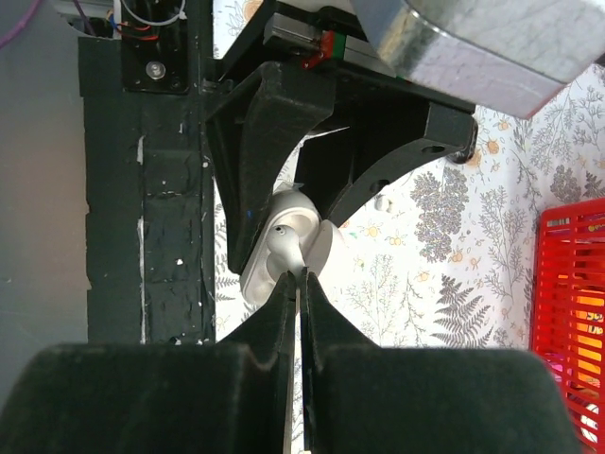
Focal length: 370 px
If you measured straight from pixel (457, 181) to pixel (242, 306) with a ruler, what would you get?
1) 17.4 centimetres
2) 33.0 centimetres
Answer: 2)
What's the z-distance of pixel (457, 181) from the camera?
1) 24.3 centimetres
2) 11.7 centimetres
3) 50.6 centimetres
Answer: 3)
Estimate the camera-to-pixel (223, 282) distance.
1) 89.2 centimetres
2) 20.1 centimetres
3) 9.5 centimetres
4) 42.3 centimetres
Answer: 4)
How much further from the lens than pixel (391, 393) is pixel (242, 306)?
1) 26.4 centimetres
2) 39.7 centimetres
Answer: 2)
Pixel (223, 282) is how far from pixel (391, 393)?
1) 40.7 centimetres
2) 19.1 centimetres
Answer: 1)
